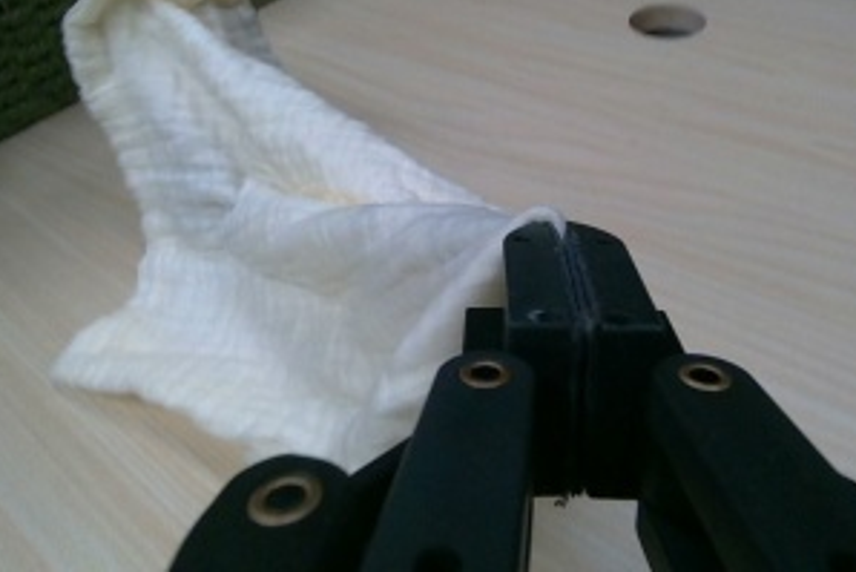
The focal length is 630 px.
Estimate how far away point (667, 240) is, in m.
0.272
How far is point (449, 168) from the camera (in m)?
0.321
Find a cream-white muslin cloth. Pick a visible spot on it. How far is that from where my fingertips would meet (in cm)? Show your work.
Where the fingertips would meet: pixel (544, 274), depth ≈ 11.2 cm
Cream-white muslin cloth: pixel (320, 260), depth ≈ 20.4 cm
Ahead = object depth − fingertip depth = 20.4 − 11.2 = 9.2 cm
Right of the fingertips ≈ -6.6 cm
Down from the fingertips ≈ 0.2 cm
Total distance = √(ahead² + right² + down²) = √(9.2² + (-6.6)² + 0.2²) = 11.3 cm
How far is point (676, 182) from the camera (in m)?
0.297
